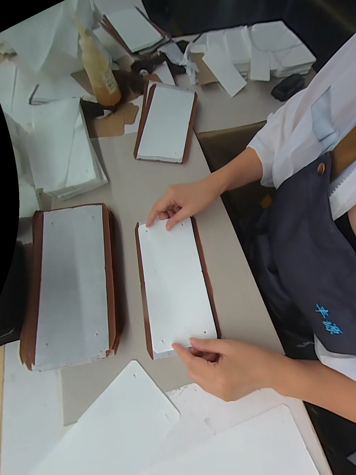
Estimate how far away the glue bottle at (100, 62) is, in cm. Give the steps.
Endpoints: (76, 18), (111, 106)
True size ≈ 23.1 cm
Size in the image = √((111 − 76)² + (106 − 18)²) = 95 px
Focal length ≈ 180 px
Depth = focal length × true size ÷ size in the image = 180 × 23.1 ÷ 95 = 43.8 cm
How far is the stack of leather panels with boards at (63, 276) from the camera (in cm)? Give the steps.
Endpoints: (69, 207), (69, 366)
True size ≈ 28.6 cm
Size in the image = 366 − 207 = 159 px
Depth = focal length × true size ÷ size in the image = 180 × 28.6 ÷ 159 = 32.4 cm
